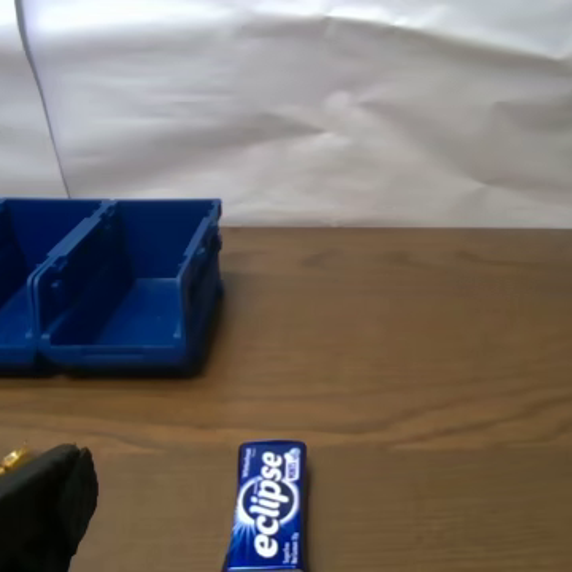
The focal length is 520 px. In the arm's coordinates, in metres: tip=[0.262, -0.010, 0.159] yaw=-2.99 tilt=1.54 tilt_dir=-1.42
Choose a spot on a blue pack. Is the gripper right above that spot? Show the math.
Blue pack: at (269, 531)
Spot straight below the gripper: below the image
Gap right in the image ≈ -0.035 m
Gap up in the image ≈ 0.086 m
Image right, in the arm's axes = (cos(yaw), sin(yaw)) = (cos(-2.99), sin(-2.99)) = (-0.989, -0.151)
Image up, in the arm's axes = (-sin(yaw), cos(yaw)) = (0.151, -0.989)
Move = gap right · image right + gap up · image up = -0.035 · (-0.989, -0.151) + 0.086 · (0.151, -0.989) = (0.048, -0.080) m
Goal = tip + move = (0.262, -0.010) + (0.048, -0.080) = (0.310, -0.090) m
Distance to move = √(0.048² + (-0.080)²) = 0.093 m
Lined up (within 0.02 m)? 0.093 ≥ 0.02, so no
